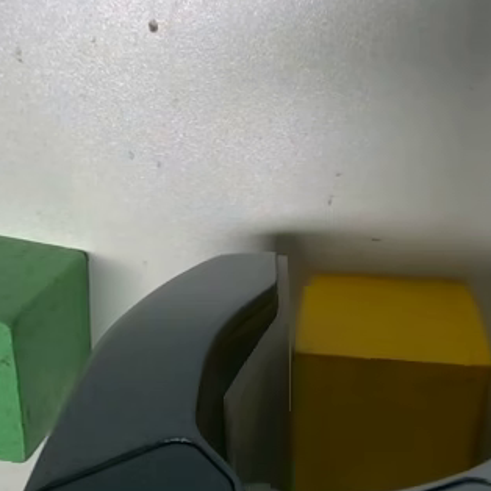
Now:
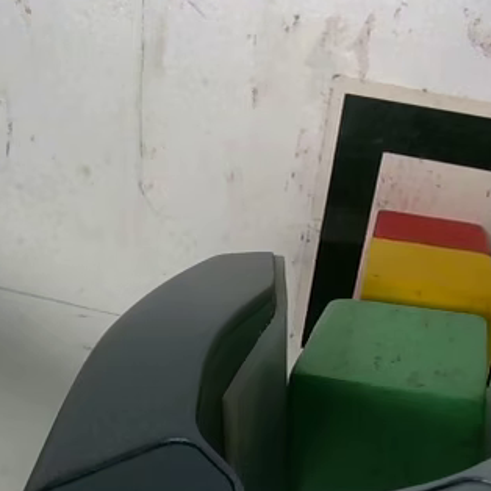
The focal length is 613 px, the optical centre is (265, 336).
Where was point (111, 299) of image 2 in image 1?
out of view
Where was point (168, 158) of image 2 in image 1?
out of view
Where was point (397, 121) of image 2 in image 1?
out of view
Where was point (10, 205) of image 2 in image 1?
out of view
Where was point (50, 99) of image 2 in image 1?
out of view
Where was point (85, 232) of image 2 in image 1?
out of view
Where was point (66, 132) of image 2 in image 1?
out of view
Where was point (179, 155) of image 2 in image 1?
out of view
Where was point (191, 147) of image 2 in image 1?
out of view
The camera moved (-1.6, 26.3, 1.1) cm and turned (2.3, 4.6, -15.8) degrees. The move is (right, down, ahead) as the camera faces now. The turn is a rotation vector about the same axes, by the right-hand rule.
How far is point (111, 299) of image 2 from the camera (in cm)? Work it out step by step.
In image 1: out of view, so can't triangulate
Depth ≈ 28.4 cm
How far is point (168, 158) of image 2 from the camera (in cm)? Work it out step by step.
In image 1: out of view, so can't triangulate
Depth ≈ 25.0 cm
